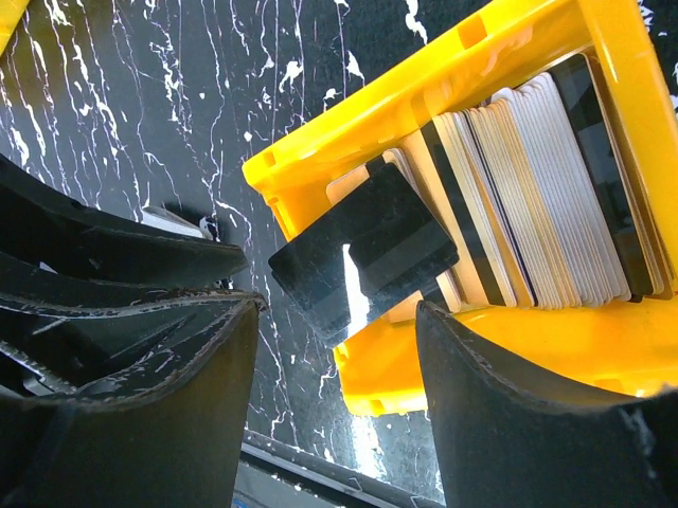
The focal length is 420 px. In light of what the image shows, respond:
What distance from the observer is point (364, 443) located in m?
0.304

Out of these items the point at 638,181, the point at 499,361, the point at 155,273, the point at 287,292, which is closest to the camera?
the point at 499,361

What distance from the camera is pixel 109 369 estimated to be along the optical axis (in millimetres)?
168

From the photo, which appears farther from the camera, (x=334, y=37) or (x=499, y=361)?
(x=334, y=37)

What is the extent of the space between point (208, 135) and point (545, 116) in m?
0.228

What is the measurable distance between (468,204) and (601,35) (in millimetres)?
82

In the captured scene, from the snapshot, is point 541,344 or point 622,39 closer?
point 622,39

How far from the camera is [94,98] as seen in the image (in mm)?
359

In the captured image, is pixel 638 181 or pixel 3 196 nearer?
pixel 638 181

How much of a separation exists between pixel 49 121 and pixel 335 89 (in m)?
0.350

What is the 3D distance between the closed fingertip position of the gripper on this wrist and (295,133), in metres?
0.070

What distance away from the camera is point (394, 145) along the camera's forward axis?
0.655ft

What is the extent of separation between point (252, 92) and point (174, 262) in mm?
125

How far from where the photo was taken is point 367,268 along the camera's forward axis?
21.0 centimetres

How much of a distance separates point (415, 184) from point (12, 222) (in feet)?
0.565

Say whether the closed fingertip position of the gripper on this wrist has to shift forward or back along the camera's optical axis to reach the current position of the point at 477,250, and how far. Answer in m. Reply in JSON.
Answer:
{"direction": "forward", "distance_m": 0.032}

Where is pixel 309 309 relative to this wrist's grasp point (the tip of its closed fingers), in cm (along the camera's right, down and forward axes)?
(-1.6, 0.8, 7.3)

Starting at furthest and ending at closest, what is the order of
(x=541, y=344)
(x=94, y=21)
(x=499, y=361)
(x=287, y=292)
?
(x=94, y=21)
(x=287, y=292)
(x=541, y=344)
(x=499, y=361)

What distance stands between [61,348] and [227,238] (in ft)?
0.571

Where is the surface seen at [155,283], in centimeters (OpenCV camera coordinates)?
(-9.3, 1.2, 20.5)

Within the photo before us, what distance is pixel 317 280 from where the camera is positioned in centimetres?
21.7

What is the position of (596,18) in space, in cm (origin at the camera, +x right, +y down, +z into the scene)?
(6.1, -5.8, 9.8)

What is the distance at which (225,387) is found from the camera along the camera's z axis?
0.105 m

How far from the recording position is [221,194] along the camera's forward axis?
30.6cm

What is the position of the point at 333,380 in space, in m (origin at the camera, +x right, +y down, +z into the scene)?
(-0.007, 0.089, 0.302)

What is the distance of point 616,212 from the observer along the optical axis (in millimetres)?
142

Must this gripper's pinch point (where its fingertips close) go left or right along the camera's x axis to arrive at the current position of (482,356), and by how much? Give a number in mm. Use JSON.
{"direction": "right", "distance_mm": 33}
